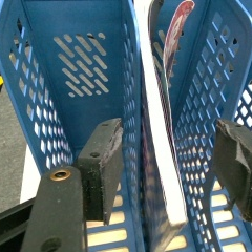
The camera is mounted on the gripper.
[INFO] the divider wall located at (135, 130) camera depth: 21 cm
[INFO] closer: point (61, 43) or point (98, 139): Point (98, 139)
[INFO] larger camera distance point (231, 98) or the magazine located at (164, 158): Point (231, 98)
